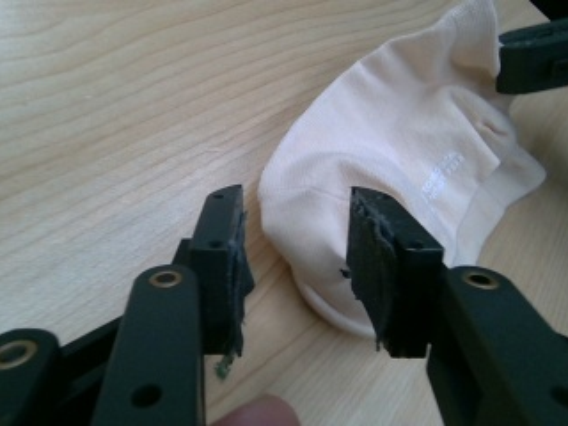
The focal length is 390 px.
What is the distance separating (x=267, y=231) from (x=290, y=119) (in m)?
0.076

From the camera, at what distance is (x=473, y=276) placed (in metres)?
0.070

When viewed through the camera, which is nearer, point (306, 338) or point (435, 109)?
point (306, 338)

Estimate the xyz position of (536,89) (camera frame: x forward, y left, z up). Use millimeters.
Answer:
(187, -118, 58)

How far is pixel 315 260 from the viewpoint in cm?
10.3

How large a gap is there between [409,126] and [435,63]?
3.0cm

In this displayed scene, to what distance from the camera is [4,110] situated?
110 millimetres

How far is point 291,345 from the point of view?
117 mm

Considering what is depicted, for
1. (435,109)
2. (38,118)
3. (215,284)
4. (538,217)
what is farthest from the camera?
(538,217)

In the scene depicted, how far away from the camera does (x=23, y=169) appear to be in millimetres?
104

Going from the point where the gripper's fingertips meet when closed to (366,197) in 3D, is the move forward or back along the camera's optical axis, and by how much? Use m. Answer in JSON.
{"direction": "back", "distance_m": 0.023}

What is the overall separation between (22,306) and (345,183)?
9.3cm

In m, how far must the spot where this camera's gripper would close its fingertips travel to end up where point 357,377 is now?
0.049

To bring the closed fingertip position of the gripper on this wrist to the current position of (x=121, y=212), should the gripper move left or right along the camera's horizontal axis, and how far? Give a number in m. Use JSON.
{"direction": "left", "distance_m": 0.051}

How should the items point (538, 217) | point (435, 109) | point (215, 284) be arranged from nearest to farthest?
point (215, 284), point (435, 109), point (538, 217)

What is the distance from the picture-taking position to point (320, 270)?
0.343 feet

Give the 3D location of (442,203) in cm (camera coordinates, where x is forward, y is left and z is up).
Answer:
(17.3, -6.9, 0.4)

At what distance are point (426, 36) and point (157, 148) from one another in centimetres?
12.4

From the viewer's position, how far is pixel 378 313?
0.075 m

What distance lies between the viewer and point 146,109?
13.4 centimetres

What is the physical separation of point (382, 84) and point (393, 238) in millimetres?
118

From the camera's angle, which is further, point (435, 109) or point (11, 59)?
point (435, 109)

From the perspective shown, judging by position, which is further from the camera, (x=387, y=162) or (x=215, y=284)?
(x=387, y=162)

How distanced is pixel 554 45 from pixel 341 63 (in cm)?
9.4

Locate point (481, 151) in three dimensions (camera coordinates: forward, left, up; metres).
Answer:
(0.181, -0.090, 0.028)

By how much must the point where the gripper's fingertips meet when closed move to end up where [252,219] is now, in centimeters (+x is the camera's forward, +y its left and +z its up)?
(1.9, 1.3, 0.5)

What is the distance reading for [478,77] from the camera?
19.0cm
